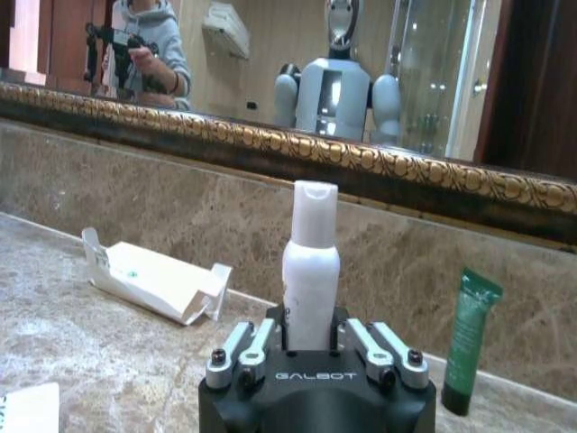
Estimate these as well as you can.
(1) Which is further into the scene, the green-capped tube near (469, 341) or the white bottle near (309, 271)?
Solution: green-capped tube
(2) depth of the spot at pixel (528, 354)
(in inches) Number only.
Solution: 13.1
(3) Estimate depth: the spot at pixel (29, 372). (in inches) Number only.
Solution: 8.7
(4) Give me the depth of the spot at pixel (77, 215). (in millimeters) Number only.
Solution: 486
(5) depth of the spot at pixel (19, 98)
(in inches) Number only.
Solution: 19.3
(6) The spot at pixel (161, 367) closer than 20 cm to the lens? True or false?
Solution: False.
